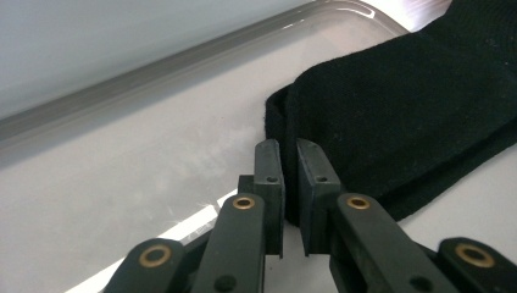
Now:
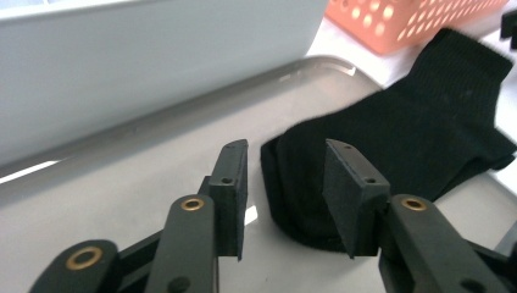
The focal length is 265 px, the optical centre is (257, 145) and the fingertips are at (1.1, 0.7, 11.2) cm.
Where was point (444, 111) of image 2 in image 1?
[491, 57]
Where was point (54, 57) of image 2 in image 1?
out of view
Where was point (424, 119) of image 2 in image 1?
[465, 65]
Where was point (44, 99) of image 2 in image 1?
out of view
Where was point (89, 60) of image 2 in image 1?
out of view
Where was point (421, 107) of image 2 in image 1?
[462, 52]
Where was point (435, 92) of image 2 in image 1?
[480, 34]
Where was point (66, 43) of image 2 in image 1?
out of view
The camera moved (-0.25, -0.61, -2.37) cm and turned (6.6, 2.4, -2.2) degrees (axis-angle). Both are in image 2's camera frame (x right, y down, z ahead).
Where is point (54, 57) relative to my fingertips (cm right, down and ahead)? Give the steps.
In image 1: out of view, so can't triangulate
Depth by eye ≈ 10.9 cm
Right of the camera ≈ -8.5 cm
Down from the camera ≈ -3.7 cm
From the fingertips = (right, down, depth) - fingertips = (-8.5, -3.7, 10.9) - (1.1, 0.7, 11.2) = (-9.6, -4.4, -0.3) cm
Would closing now pinch that exact spot? no
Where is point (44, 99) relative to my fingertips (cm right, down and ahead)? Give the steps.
In image 1: out of view, so can't triangulate
Depth by eye ≈ 12.0 cm
Right of the camera ≈ -9.8 cm
Down from the camera ≈ -2.1 cm
From the fingertips = (right, down, depth) - fingertips = (-9.8, -2.1, 12.0) - (1.1, 0.7, 11.2) = (-10.9, -2.8, 0.8) cm
Would closing now pinch that exact spot? no
